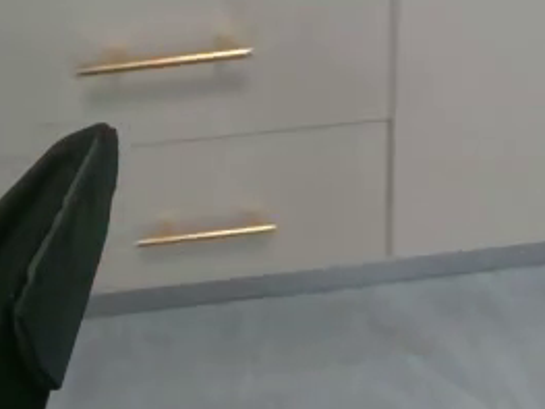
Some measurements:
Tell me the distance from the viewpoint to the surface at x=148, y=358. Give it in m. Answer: 0.885m.
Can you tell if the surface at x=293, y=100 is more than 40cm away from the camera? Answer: Yes.
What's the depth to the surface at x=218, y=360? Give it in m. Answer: 0.875m.
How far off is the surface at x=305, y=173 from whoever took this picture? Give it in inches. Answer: 29.5in.
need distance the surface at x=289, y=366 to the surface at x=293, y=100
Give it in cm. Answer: 35.7cm.
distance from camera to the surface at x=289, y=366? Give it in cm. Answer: 85.9cm.
